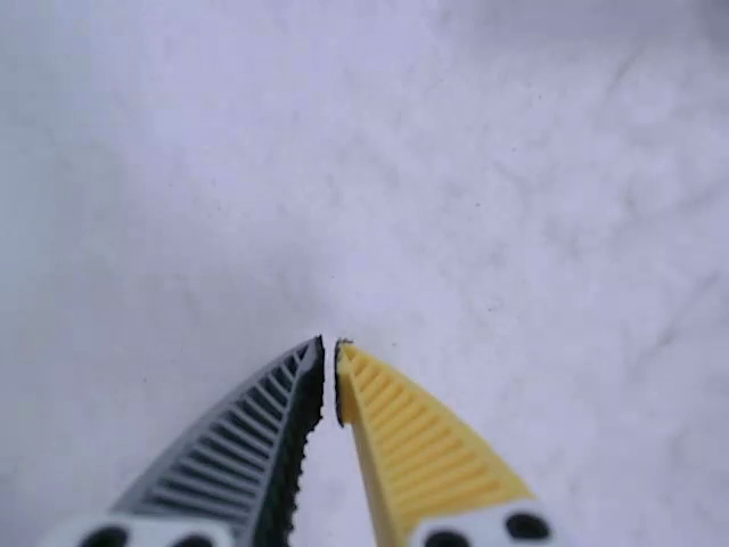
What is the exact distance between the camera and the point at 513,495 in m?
0.084

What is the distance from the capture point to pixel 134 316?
157mm

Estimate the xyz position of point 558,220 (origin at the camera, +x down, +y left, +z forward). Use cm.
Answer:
(-1.6, -5.7, 15.2)

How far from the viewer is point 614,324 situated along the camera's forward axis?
15.0cm

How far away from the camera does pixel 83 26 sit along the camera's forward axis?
0.162 meters

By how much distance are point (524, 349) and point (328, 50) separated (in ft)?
0.354

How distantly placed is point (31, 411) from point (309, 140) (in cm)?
11.9

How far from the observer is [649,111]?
0.153 metres

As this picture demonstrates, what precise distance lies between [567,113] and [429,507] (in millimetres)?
122

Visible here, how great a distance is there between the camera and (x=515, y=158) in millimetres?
154

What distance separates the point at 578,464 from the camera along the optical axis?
149mm

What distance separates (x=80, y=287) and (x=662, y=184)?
0.582 ft

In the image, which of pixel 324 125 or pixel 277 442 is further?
pixel 324 125

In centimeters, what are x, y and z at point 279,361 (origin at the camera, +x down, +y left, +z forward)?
(2.0, 2.0, 11.8)

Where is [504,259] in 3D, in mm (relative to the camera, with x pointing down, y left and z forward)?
(-5, -41, 153)

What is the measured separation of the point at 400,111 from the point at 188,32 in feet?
0.232

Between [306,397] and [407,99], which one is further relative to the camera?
[407,99]

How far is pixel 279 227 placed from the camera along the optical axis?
15.6 cm

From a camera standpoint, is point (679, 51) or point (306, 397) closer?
point (306, 397)

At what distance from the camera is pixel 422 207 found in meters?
0.154

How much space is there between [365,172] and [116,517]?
0.363 ft
